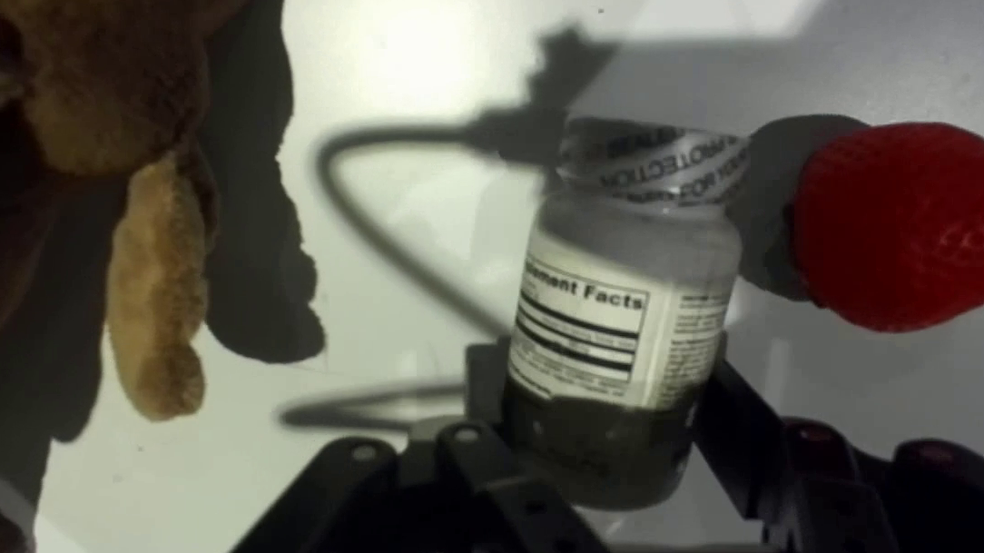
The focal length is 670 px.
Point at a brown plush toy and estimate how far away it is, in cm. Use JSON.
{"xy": [53, 65], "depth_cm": 12.4}
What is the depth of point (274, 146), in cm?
17.9
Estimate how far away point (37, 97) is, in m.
0.12
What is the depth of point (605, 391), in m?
0.14
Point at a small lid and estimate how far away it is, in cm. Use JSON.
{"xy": [630, 161], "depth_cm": 13.1}
